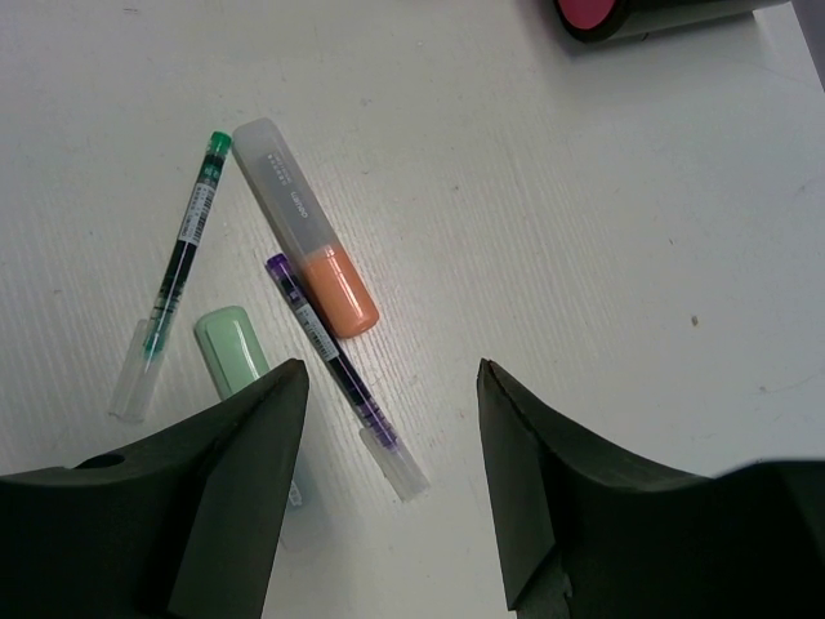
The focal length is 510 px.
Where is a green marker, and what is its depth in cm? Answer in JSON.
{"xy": [138, 374], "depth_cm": 22.5}
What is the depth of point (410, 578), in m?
0.255
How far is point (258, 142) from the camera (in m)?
0.247
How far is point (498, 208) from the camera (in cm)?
30.1
